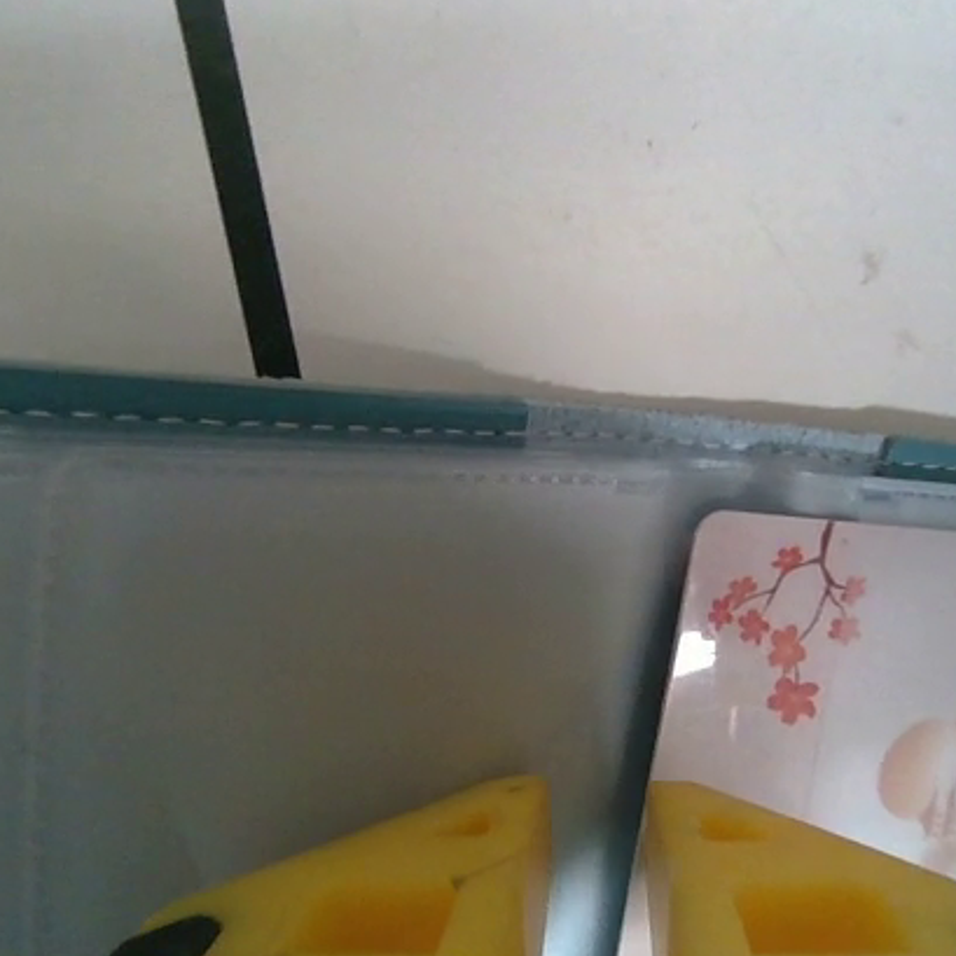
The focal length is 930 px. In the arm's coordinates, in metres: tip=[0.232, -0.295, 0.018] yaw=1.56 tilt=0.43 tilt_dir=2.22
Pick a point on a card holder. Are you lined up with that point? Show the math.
Card holder: at (192, 389)
Where the gripper would land: (574, 788)
Error right in the image ~ -0.034 m
Error up in the image ~ 0.045 m
Image right, in the arm's axes = (cos(yaw), sin(yaw)) = (cos(1.56), sin(1.56)) = (0.011, 1.000)
Image up, in the arm's axes = (-sin(yaw), cos(yaw)) = (-1.000, 0.011)
Move = error right * image right + error up * image up = -0.034 * (0.011, 1.000) + 0.045 * (-1.000, 0.011) = (-0.045, -0.034) m
Goal = tip + move = (0.232, -0.295) + (-0.045, -0.034) = (0.187, -0.329) m
Length of the move = sqrt((-0.045)**2 + (-0.034)**2) = 0.056 m
Lined up (within 0.02 m)? 0.056 >= 0.02, so no
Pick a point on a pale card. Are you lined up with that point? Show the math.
Pale card: at (894, 693)
Where the gripper would land: (574, 788)
Error right in the image ~ 0.039 m
Error up in the image ~ 0.006 m
Image right, in the arm's axes = (cos(yaw), sin(yaw)) = (cos(1.56), sin(1.56)) = (0.011, 1.000)
Image up, in the arm's axes = (-sin(yaw), cos(yaw)) = (-1.000, 0.011)
Move = error right * image right + error up * image up = 0.039 * (0.011, 1.000) + 0.006 * (-1.000, 0.011) = (-0.006, 0.039) m
Goal = tip + move = (0.232, -0.295) + (-0.006, 0.039) = (0.226, -0.256) m
Length of the move = sqrt((-0.006)**2 + 0.039**2) = 0.039 m
Lined up (within 0.02 m)? 0.039 >= 0.02, so no
